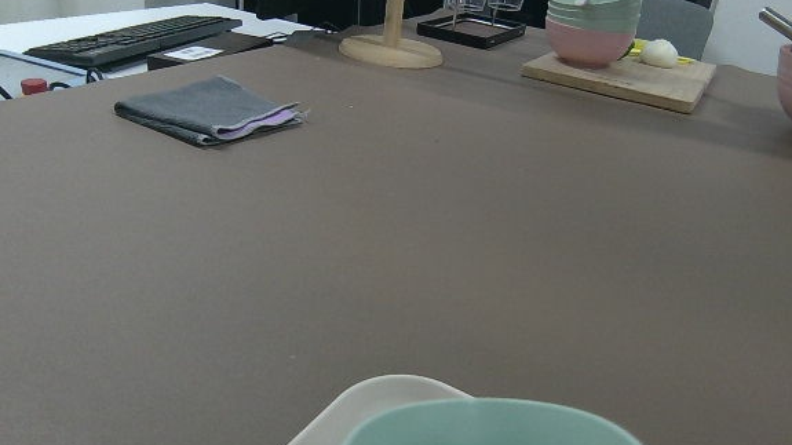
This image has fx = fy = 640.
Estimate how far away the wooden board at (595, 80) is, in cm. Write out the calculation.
Real size ≈ 25.9 cm
Edges: (524, 76), (706, 87)
Apparent size = √((706 - 524)² + (87 - 76)²) = 182 px
Depth = focal length × real size / apparent size = 640 × 25.9 / 182 = 91.1 cm
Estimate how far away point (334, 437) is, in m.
0.261
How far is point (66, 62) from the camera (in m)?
0.999
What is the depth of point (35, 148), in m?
0.492
